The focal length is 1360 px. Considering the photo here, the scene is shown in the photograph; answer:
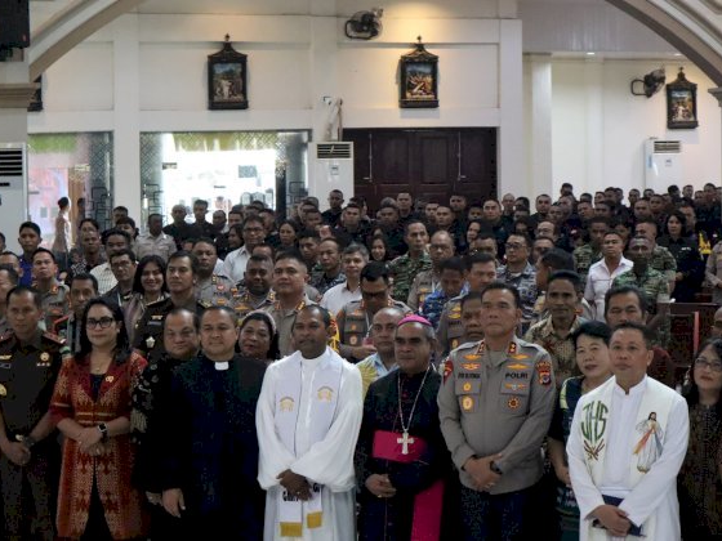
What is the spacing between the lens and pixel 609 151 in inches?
973

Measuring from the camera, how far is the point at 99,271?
10.5 m

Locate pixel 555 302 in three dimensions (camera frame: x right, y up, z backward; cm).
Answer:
(100, -16, -702)

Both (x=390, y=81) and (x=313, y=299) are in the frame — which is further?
(x=390, y=81)

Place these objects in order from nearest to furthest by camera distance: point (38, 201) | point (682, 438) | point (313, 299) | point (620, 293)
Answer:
point (682, 438), point (620, 293), point (313, 299), point (38, 201)

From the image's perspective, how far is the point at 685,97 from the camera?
24.8 meters

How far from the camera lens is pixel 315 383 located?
6.39m

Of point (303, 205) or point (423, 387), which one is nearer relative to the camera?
point (423, 387)

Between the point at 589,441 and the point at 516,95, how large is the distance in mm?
15183

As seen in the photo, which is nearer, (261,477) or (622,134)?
(261,477)

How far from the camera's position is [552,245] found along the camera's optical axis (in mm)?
11319

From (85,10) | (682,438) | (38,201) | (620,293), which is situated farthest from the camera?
(38,201)

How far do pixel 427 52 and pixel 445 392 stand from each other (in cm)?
1449

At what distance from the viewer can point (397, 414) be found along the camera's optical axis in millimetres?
6303

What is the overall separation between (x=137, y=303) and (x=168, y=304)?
474mm

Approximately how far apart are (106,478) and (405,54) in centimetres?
1432

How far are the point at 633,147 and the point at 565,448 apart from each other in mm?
19288

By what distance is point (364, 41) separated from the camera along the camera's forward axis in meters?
20.1

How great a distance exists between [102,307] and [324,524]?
159 centimetres

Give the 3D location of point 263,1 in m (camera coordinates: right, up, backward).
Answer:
(-1.41, 3.89, -19.75)

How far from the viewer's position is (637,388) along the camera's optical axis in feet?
18.8

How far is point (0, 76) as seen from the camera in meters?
13.6

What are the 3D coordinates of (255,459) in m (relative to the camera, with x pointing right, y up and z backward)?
(-0.49, -0.89, -6.44)
